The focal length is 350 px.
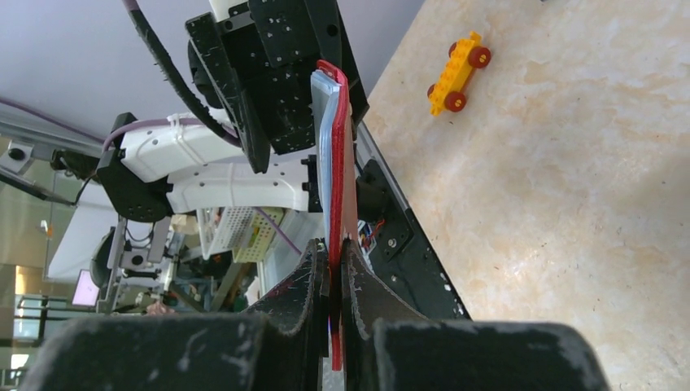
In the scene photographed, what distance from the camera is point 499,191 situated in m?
0.415

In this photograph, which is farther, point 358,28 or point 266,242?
point 266,242

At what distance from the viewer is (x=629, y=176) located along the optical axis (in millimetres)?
303

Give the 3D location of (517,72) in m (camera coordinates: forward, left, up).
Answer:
(0.428, -0.212, 0.154)

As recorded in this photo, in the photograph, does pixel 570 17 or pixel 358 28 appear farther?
pixel 358 28

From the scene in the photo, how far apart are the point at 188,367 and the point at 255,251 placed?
1.038 meters

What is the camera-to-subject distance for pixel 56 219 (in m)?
3.057

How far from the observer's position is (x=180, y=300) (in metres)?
3.339

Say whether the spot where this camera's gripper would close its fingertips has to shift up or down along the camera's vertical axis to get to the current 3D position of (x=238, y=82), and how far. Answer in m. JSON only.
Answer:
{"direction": "up", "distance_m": 0.100}

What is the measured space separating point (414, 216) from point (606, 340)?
0.284 m

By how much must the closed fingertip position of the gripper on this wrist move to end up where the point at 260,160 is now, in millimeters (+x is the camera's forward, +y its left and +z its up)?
(77, 50, 44)

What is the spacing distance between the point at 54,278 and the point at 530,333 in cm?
412.2

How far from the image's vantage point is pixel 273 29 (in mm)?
245

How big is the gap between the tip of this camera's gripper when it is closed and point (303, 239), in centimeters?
71.2

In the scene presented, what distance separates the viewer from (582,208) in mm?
331

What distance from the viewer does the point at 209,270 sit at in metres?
3.560

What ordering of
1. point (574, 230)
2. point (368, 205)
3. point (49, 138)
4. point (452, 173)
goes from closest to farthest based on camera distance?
point (574, 230) → point (452, 173) → point (368, 205) → point (49, 138)

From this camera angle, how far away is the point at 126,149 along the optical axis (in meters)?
0.406

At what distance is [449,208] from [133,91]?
625 millimetres

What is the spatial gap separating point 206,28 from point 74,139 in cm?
64.7

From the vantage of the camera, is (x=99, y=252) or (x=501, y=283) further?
(x=99, y=252)

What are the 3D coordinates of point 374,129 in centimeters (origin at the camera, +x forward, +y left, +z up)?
(68.9, -5.7, 13.3)

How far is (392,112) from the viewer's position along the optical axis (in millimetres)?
649

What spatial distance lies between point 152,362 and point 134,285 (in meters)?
3.421

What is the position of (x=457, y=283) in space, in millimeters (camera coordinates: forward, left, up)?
(436, -140, -106)

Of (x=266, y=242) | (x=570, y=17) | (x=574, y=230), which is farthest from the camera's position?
(x=266, y=242)

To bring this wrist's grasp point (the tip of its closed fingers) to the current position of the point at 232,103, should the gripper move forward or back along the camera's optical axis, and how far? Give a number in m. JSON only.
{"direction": "forward", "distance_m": 0.087}
